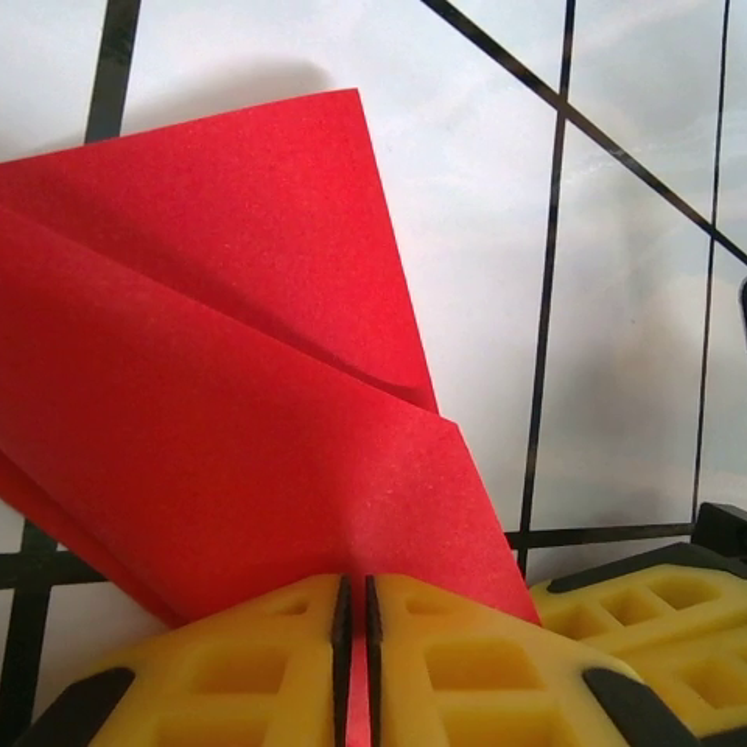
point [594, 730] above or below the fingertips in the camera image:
below
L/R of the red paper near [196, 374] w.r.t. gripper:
left
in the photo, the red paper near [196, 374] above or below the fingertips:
above
